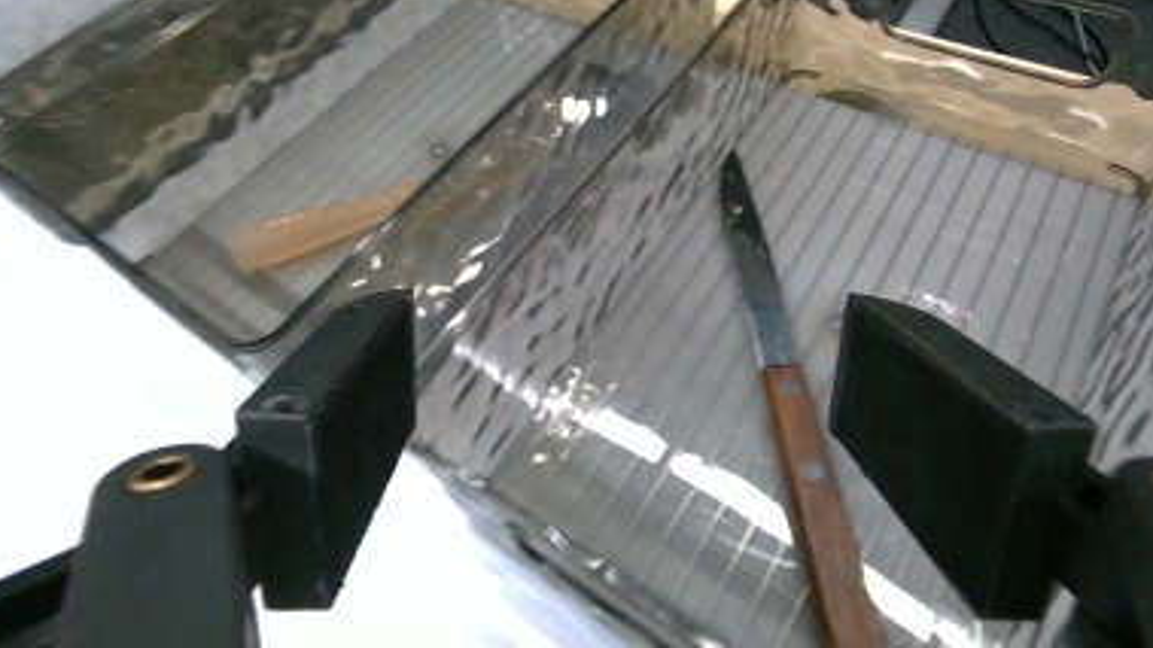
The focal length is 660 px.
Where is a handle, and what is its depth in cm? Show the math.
Position in the image: (825, 536)
Edges: (794, 516), (841, 501)
Size in pixels = sqrt((841 - 794)^2 + (516 - 501)^2) = 49 px
Actual size ≈ 1.4 cm
Depth = focal length * actual size / size in pixels = 660 * 1.4 / 49 = 18.9 cm
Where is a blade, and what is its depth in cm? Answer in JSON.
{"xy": [762, 296], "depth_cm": 24.4}
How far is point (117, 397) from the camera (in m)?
0.254
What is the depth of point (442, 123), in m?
0.323
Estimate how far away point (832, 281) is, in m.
0.249
